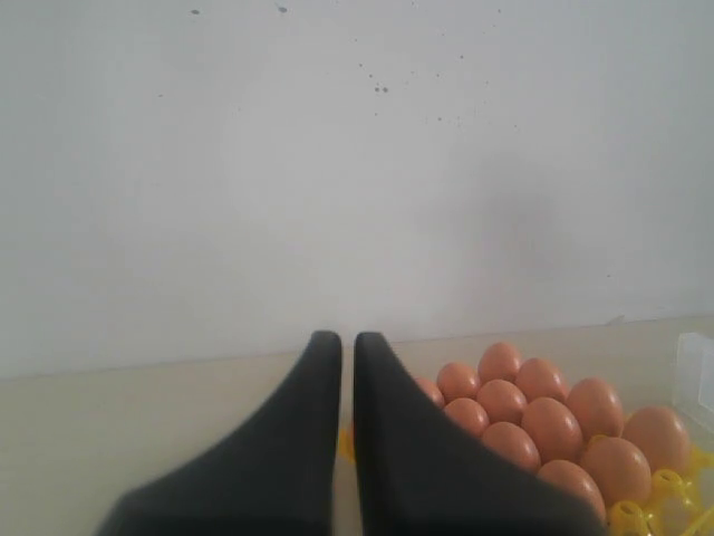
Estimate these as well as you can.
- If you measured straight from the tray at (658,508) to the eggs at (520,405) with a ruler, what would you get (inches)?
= 4.5
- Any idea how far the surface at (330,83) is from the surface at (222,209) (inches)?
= 7.6
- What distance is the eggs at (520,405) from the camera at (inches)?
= 17.2
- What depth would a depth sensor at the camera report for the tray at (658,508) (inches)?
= 13.6
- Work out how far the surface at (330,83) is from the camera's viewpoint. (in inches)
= 24.4
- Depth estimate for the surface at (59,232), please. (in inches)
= 25.4
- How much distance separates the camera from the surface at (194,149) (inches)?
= 24.8
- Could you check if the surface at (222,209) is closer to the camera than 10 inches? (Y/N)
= N
